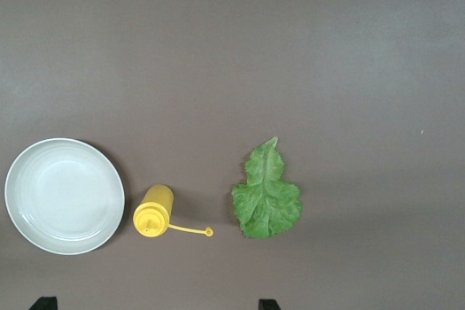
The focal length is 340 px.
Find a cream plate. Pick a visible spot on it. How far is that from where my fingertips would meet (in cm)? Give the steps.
Where the fingertips would meet: at (161, 307), depth ≈ 16.4 cm
Cream plate: at (64, 192), depth ≈ 58.3 cm
Forward = object depth − fingertip depth = 58.3 − 16.4 = 41.9 cm
Right of the fingertips ≈ -19.3 cm
Down from the fingertips ≈ -4.3 cm
Straight-line distance = √(forward² + right² + down²) = √(41.9² + (-19.3)² + (-4.3)²) = 46.3 cm
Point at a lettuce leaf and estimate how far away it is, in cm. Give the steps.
Position in the image: (267, 204)
Edges: (249, 159), (280, 233)
Apparent size = √((280 − 249)² + (233 − 159)²) = 80 px
True size ≈ 14.0 cm
Distance = focal length × true size / apparent size = 340 × 14.0 / 80 = 59.5 cm
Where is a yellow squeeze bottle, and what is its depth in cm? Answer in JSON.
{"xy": [151, 219], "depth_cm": 43.6}
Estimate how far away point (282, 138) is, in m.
0.567
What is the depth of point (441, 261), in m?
0.603
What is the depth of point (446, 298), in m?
0.616
